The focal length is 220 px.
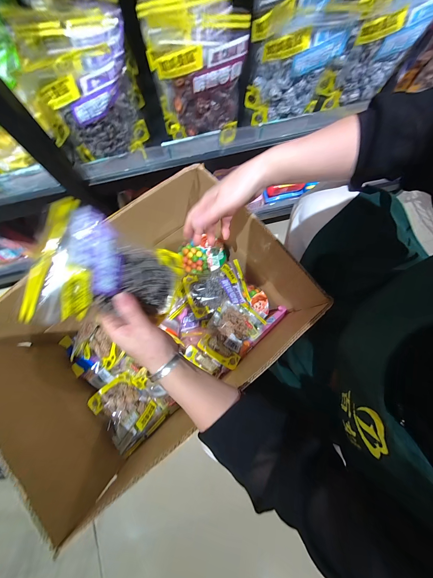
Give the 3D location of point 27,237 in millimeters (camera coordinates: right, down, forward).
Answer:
(-501, -136, 572)

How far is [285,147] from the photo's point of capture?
0.891 ft

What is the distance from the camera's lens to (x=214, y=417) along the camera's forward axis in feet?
0.847

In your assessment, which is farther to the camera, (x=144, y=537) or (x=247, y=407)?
(x=144, y=537)

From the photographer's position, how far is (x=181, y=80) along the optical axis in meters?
0.302

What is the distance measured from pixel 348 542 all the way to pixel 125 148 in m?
0.551

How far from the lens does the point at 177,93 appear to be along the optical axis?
1.077 ft

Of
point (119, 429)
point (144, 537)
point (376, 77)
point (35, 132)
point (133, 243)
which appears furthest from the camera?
point (144, 537)

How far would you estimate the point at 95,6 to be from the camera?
0.284 metres

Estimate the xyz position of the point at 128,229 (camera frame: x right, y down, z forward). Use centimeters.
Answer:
(-24.5, -16.7, 60.3)

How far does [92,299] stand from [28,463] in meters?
0.327

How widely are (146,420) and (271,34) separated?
0.783 meters

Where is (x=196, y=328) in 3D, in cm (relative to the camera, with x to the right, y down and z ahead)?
(-5.5, 10.7, 58.6)

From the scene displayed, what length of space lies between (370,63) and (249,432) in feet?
1.906

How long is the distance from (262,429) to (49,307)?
0.277m

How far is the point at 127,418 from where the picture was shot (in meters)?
0.523

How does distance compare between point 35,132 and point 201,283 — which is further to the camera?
point 201,283

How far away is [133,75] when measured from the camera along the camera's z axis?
429 mm

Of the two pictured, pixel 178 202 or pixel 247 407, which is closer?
pixel 247 407

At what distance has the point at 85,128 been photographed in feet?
1.027

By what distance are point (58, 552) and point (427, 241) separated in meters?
0.717

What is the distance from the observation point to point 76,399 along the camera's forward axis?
0.515 metres

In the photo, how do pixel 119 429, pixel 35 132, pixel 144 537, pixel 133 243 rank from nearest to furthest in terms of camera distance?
pixel 35 132 < pixel 119 429 < pixel 133 243 < pixel 144 537
